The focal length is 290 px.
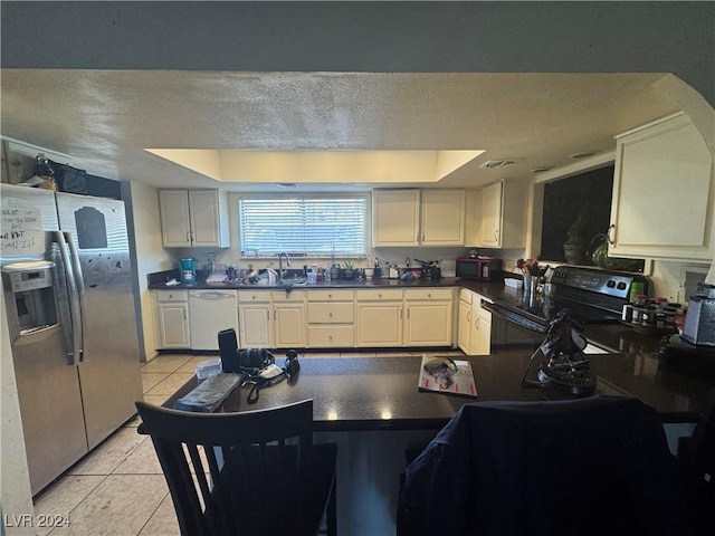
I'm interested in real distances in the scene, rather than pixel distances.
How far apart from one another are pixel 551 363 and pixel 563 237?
7.63 feet

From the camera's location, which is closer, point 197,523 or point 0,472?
point 197,523

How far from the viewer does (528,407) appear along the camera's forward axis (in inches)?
25.2

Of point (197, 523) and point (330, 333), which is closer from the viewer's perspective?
point (197, 523)

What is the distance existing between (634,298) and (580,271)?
0.47 meters

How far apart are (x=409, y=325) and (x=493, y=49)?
3014 millimetres

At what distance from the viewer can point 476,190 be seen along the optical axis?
3.79 meters

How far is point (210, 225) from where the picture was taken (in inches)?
148

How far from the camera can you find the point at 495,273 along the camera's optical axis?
12.3 ft

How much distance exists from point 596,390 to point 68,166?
3.44 meters

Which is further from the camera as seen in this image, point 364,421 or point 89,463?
point 89,463

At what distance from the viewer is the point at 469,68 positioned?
39.8 inches

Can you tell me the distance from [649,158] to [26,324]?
11.9 ft

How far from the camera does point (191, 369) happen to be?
326 centimetres

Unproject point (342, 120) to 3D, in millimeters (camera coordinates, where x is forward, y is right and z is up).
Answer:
(1482, -78, 767)

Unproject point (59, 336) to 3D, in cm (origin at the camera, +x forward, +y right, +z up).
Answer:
(179, -187, -43)

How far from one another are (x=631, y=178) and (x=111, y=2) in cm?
255

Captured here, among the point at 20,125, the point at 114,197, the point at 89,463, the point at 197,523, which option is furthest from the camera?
the point at 114,197

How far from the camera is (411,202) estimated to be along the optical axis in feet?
12.4

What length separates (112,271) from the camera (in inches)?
86.9

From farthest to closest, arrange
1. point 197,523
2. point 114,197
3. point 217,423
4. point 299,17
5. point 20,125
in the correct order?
point 114,197 > point 20,125 > point 299,17 > point 197,523 > point 217,423

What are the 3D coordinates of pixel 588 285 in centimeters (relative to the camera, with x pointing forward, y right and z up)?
(225, 182, -14)

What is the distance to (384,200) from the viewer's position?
12.4 ft
